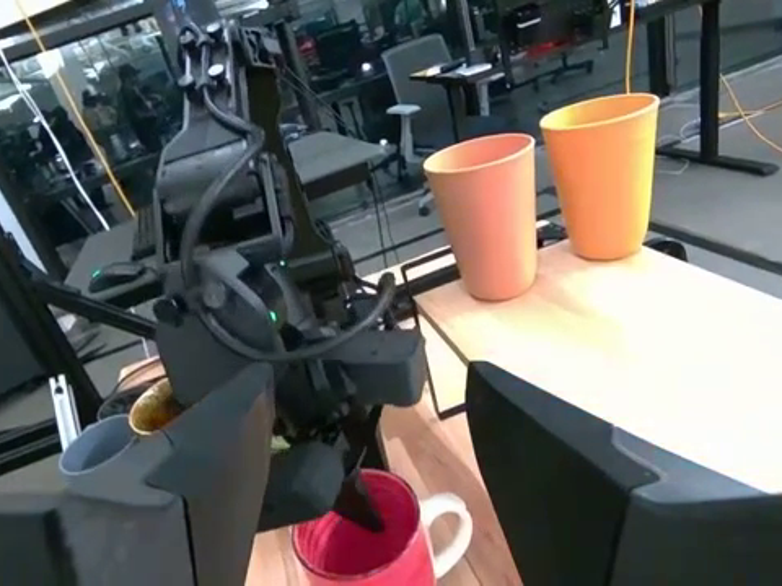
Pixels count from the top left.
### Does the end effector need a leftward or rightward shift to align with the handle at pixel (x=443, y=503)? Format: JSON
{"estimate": "right"}

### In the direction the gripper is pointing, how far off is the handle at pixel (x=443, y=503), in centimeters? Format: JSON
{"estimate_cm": 19.9}

